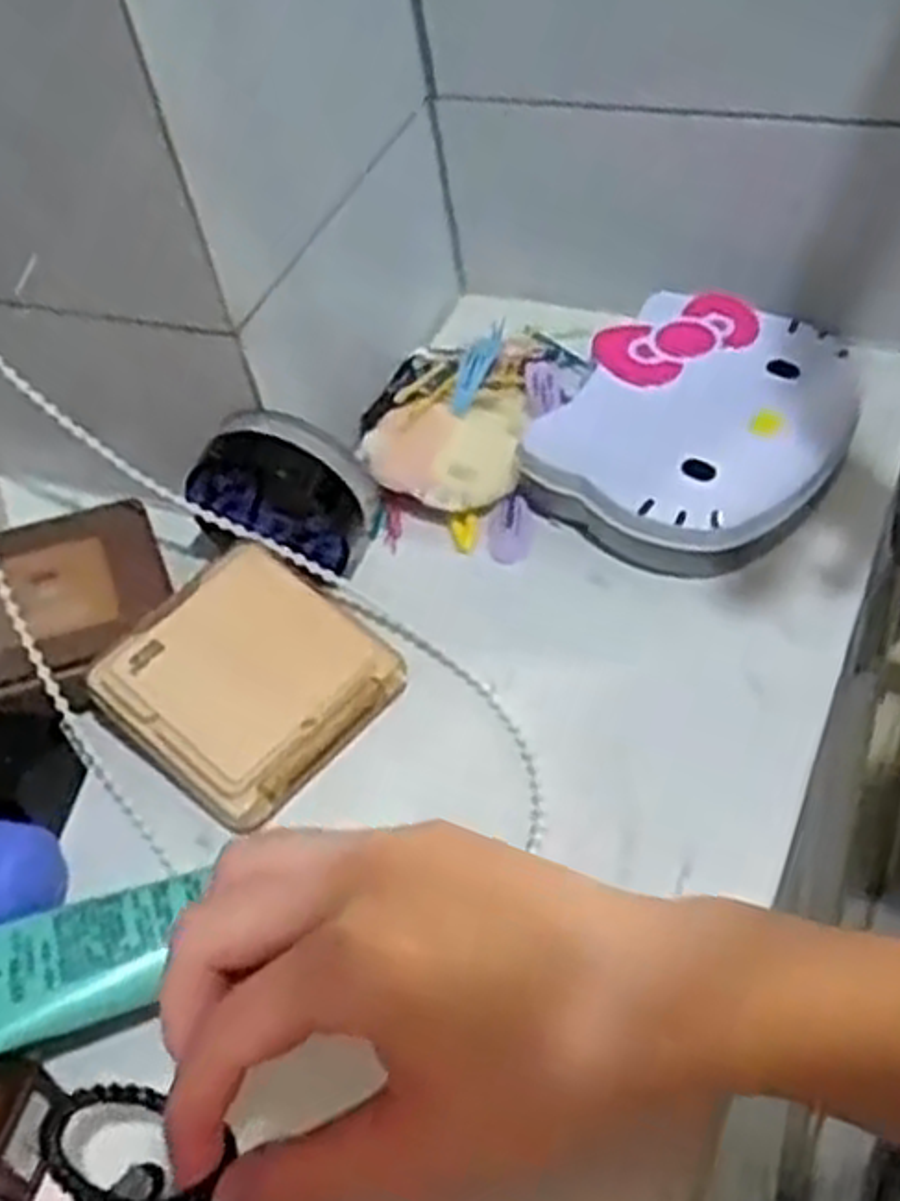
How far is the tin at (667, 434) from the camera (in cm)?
46.5
